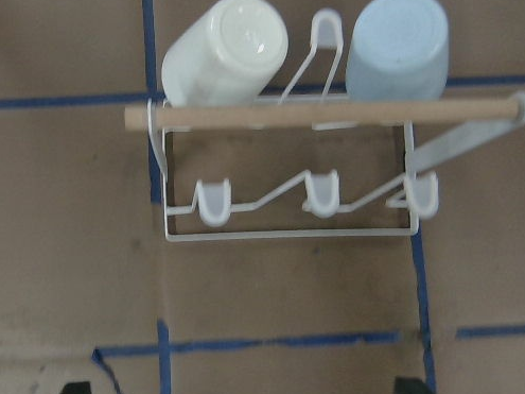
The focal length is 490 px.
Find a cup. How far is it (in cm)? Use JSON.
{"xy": [228, 54], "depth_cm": 30.7}
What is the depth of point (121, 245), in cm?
45.5
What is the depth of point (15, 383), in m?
0.444
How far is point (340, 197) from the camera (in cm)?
45.8
